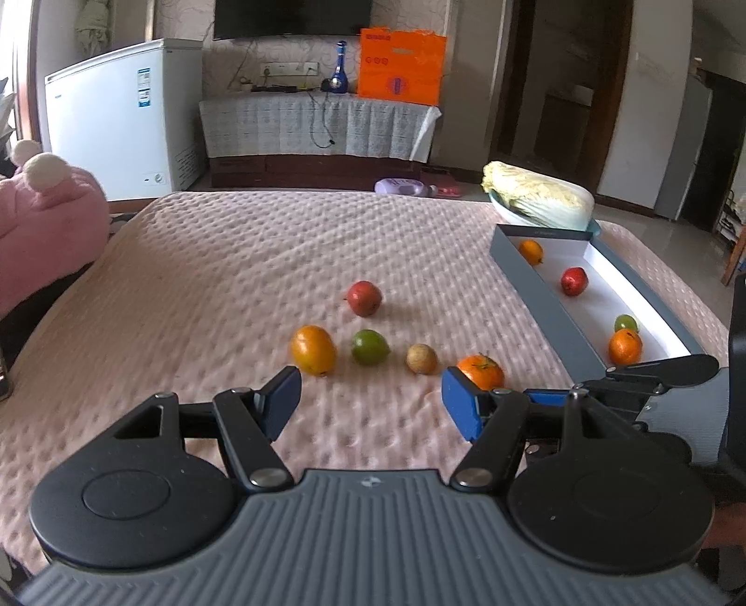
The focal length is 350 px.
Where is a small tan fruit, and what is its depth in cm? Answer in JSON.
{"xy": [421, 359], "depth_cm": 26.1}
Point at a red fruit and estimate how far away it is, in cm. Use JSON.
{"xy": [364, 299], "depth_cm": 30.7}
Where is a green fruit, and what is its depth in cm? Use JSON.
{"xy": [369, 347], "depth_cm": 26.3}
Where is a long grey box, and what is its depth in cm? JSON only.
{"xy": [536, 299], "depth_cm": 32.9}
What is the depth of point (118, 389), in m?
0.213
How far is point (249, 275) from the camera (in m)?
0.352
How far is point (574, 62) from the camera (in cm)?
255.1
